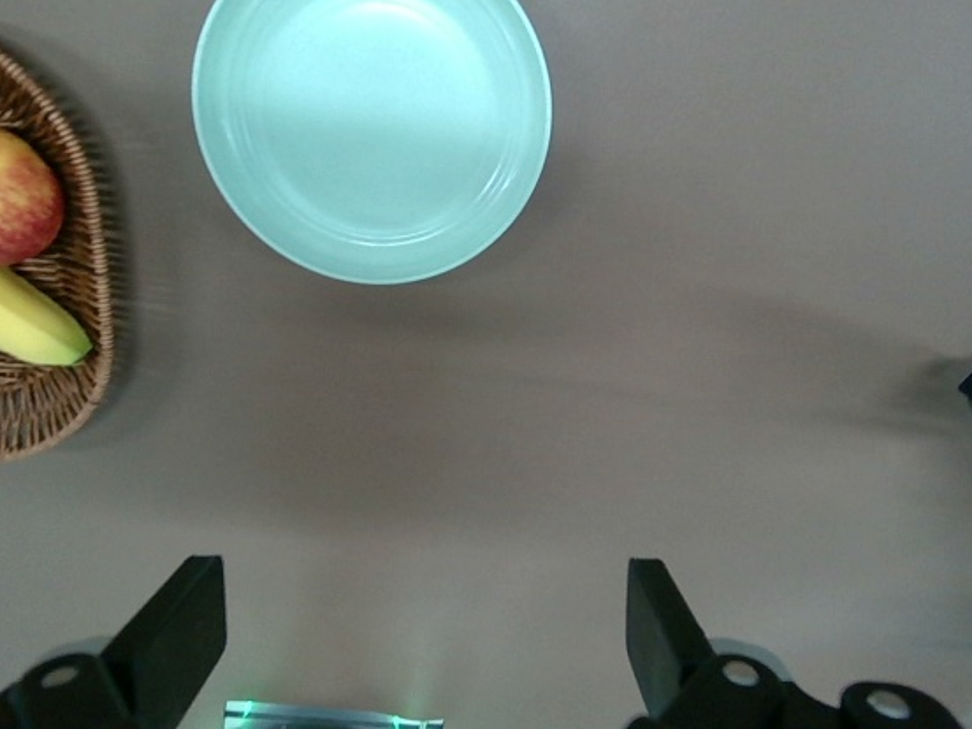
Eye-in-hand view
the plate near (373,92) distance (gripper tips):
30.4 centimetres
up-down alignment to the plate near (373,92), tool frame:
up 17.1 centimetres
